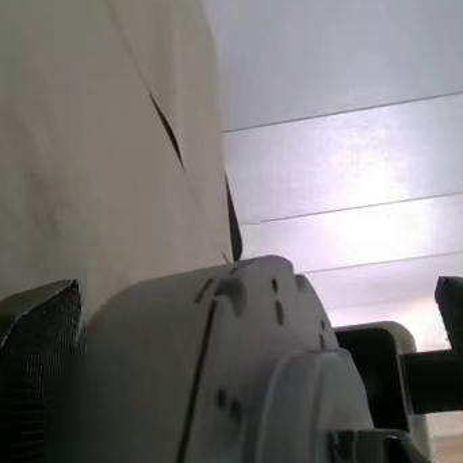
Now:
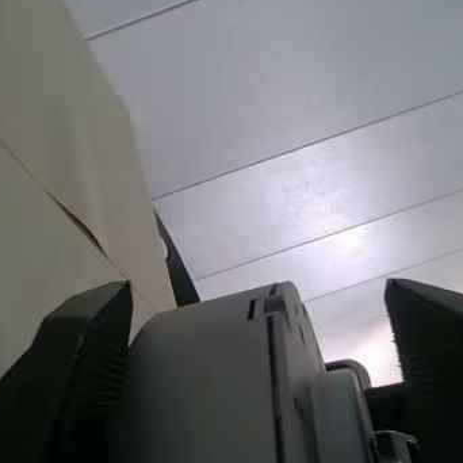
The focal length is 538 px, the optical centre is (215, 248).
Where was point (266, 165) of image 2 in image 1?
[338, 119]
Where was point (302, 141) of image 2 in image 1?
[381, 100]
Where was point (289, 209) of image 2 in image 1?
[350, 168]
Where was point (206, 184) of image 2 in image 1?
[273, 127]
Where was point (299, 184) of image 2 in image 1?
[368, 145]
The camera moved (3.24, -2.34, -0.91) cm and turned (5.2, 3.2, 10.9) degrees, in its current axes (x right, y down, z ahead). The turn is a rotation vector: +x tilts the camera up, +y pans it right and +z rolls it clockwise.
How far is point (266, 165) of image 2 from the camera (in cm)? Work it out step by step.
In image 1: (338, 119)
Lens distortion: small
Without the rotation = (338, 119) rotated by (-5.2, -3.2, -10.9) degrees = (284, 153)
Parallax in x = 284 - 266 = 18 px
Pixels from centre = 284 - 215 = 69 px
Depth = (focal length * move right - pixels from centre * move ahead) / parallax = (538 * 3.24 - 69 * (-0.91)) / 18 = (1743.12 - (-62.79)) / 18 = 1805.91 / 18 = 100.3 cm
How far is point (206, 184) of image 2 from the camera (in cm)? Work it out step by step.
In image 1: (273, 127)
Lens distortion: small
Without the rotation = (273, 127) rotated by (-5.2, -3.2, -10.9) degrees = (223, 172)
Parallax in x = 223 - 206 = 17 px
Pixels from centre = 223 - 215 = 8 px
Depth = (focal length * move right - pixels from centre * move ahead) / parallax = (538 * 3.24 - 8 * (-0.91)) / 17 = (1743.12 - (-7.28)) / 17 = 1750.4 / 17 = 103.0 cm
